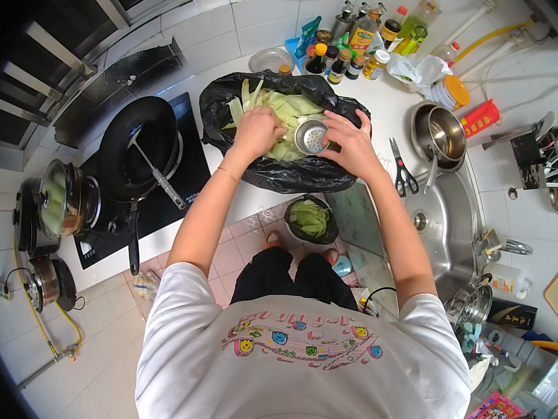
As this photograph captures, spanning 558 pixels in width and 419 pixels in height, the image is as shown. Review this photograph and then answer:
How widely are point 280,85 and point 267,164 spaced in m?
0.20

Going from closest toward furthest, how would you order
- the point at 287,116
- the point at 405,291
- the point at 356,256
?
the point at 405,291 < the point at 287,116 < the point at 356,256

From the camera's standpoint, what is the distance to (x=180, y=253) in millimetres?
317

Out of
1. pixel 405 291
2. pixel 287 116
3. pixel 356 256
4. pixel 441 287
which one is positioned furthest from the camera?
pixel 356 256

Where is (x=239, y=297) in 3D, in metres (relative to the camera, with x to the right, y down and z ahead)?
(-0.109, 0.234, 0.535)

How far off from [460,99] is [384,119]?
1.063ft

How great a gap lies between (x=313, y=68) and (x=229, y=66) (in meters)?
0.31

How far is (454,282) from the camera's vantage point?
27.55 inches

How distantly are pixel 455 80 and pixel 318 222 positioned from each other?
0.94 m

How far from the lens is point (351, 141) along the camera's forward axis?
0.35m

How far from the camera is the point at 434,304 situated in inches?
9.39

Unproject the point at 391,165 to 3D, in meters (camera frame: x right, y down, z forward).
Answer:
(0.348, -0.141, 0.593)

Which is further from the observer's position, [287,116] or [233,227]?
[233,227]

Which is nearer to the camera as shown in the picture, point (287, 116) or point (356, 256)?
point (287, 116)

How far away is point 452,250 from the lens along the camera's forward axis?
2.458 ft

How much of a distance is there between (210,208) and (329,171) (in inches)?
10.28

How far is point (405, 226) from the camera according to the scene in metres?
0.34

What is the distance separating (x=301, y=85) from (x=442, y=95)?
0.54 m

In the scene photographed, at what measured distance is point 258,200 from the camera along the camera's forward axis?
60.9cm

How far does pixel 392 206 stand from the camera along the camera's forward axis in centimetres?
35.0

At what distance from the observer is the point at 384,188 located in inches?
13.84

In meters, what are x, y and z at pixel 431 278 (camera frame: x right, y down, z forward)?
(0.271, 0.123, 0.295)
